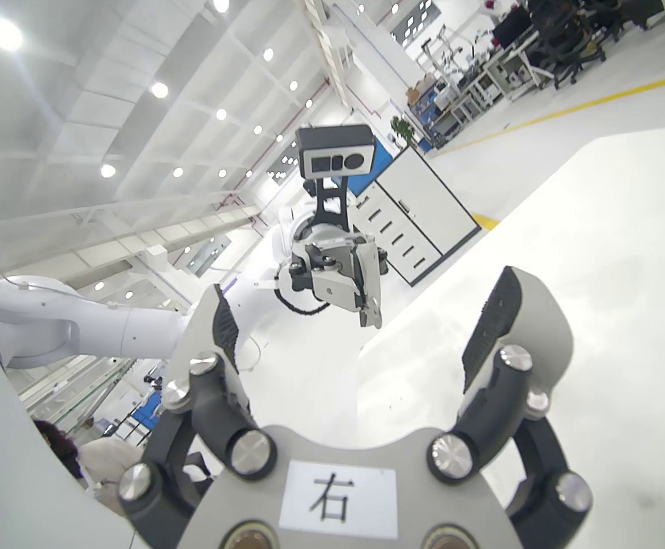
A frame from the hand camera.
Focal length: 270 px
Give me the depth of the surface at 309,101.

About 5.52 m from the camera.

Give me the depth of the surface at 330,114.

About 5.58 m from the camera.

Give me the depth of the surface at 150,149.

About 3.86 m from the camera.

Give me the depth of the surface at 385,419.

About 0.36 m from the camera.

